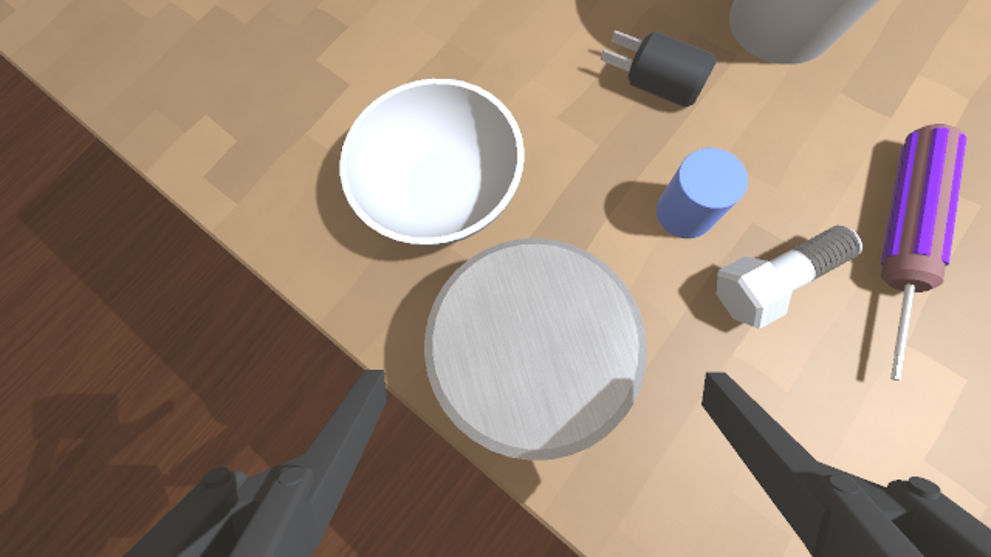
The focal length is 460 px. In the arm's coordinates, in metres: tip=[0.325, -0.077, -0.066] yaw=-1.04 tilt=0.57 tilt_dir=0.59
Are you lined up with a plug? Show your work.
Plug: at (663, 67)
Going straight down, the gripper lands at: (540, 391)
Gap right in the picture ≈ 0.061 m
Gap up in the picture ≈ 0.150 m
Picture right, in the arm's axes = (cos(yaw), sin(yaw)) = (cos(-1.04), sin(-1.04)) = (0.506, -0.862)
Picture up, in the arm's axes = (-sin(yaw), cos(yaw)) = (0.862, 0.506)
Move = gap right · picture right + gap up · picture up = 0.061 · (0.506, -0.862) + 0.150 · (0.862, 0.506) = (0.160, 0.023) m
Goal = tip + move = (0.325, -0.077) + (0.160, 0.023) = (0.485, -0.054) m
Length of the move = √(0.160² + 0.023²) = 0.162 m
Lined up (within 0.02 m)? 0.162 ≥ 0.02, so no
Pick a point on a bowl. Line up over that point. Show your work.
Bowl: at (432, 161)
Going straight down, the gripper lands at: (540, 391)
Gap right in the picture ≈ -0.051 m
Gap up in the picture ≈ 0.113 m
Picture right, in the arm's axes = (cos(yaw), sin(yaw)) = (cos(-1.04), sin(-1.04)) = (0.506, -0.862)
Picture up, in the arm's axes = (-sin(yaw), cos(yaw)) = (0.862, 0.506)
Move = gap right · picture right + gap up · picture up = -0.051 · (0.506, -0.862) + 0.113 · (0.862, 0.506) = (0.072, 0.101) m
Goal = tip + move = (0.325, -0.077) + (0.072, 0.101) = (0.397, 0.024) m
Length of the move = √(0.072² + 0.101²) = 0.124 m
Already lined up (within 0.02 m)? 0.124 ≥ 0.02, so no
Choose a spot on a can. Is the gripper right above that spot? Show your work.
Can: at (534, 348)
Going straight down, the gripper lands at: (540, 391)
Gap right in the picture ≈ -0.001 m
Gap up in the picture ≈ 0.016 m
Picture right, in the arm's axes = (cos(yaw), sin(yaw)) = (cos(-1.04), sin(-1.04)) = (0.506, -0.862)
Picture up, in the arm's axes = (-sin(yaw), cos(yaw)) = (0.862, 0.506)
Move = gap right · picture right + gap up · picture up = -0.001 · (0.506, -0.862) + 0.016 · (0.862, 0.506) = (0.013, 0.009) m
Goal = tip + move = (0.325, -0.077) + (0.013, 0.009) = (0.338, -0.068) m
Length of the move = √(0.013² + 0.009²) = 0.016 m
Lined up (within 0.02 m)? 0.016 < 0.02, so yes
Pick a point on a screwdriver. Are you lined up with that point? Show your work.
Screwdriver: at (922, 218)
Going straight down, the gripper lands at: (540, 391)
Gap right in the picture ≈ 0.160 m
Gap up in the picture ≈ 0.071 m
Picture right, in the arm's axes = (cos(yaw), sin(yaw)) = (cos(-1.04), sin(-1.04)) = (0.506, -0.862)
Picture up, in the arm's axes = (-sin(yaw), cos(yaw)) = (0.862, 0.506)
Move = gap right · picture right + gap up · picture up = 0.160 · (0.506, -0.862) + 0.071 · (0.862, 0.506) = (0.142, -0.102) m
Goal = tip + move = (0.325, -0.077) + (0.142, -0.102) = (0.467, -0.179) m
Length of the move = √(0.142² + (-0.102)²) = 0.175 m
Lined up (within 0.02 m)? 0.175 ≥ 0.02, so no
